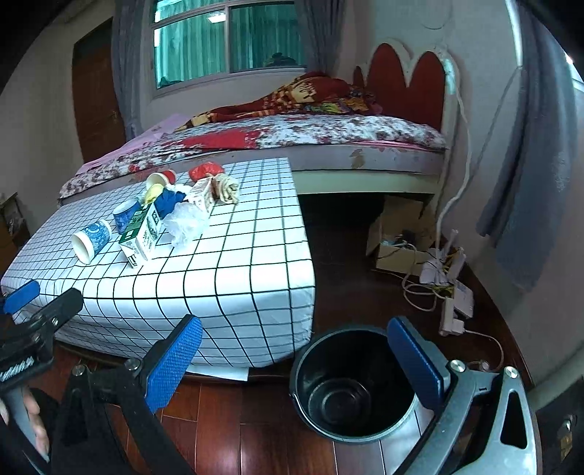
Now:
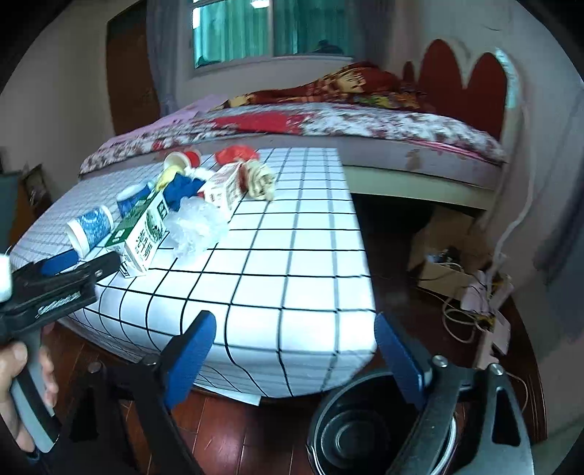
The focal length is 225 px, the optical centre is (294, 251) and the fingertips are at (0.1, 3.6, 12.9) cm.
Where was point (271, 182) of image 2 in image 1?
[236, 189]
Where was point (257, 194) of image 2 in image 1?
[226, 200]
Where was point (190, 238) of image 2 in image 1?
[184, 230]
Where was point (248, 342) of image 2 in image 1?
[230, 290]
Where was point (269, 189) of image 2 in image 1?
[234, 194]
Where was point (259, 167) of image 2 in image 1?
[226, 179]
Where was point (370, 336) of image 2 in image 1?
[310, 275]
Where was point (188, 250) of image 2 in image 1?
[183, 238]
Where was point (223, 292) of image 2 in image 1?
[210, 262]
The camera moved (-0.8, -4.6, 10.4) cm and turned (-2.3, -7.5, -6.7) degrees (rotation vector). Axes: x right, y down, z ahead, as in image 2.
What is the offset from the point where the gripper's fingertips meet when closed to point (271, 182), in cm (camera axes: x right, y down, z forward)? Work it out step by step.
Match in image 1: (236, 189)
Lens distortion: small
With the camera's turn undone = (236, 189) rotated by (2.3, 7.5, 6.7) degrees = (274, 176)
Shift in y = 176 - 182 = -6 px, too small to triangulate
Depth by eye ≈ 32.6 cm
Right of the camera ≈ -3.4 cm
Down from the camera ≈ -10.4 cm
From the fingertips = (right, down, depth) - fingertips = (-3.4, -10.4, 32.6) - (0.1, 3.6, 12.9) = (-3.5, -14.0, 19.7) cm
Is that point where the fingertips would close? no
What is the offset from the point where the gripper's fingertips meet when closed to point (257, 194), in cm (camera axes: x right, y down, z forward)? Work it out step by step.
Match in image 1: (226, 200)
Lens distortion: small
With the camera's turn undone = (226, 200) rotated by (2.3, 7.5, 6.7) degrees = (263, 186)
Shift in y = 186 - 194 = -8 px, too small to triangulate
Depth by eye ≈ 33.1 cm
Right of the camera ≈ -5.6 cm
Down from the camera ≈ -8.6 cm
From the fingertips = (right, down, depth) - fingertips = (-5.6, -8.6, 33.1) - (0.1, 3.6, 12.9) = (-5.7, -12.2, 20.2) cm
Is that point where the fingertips would close? no
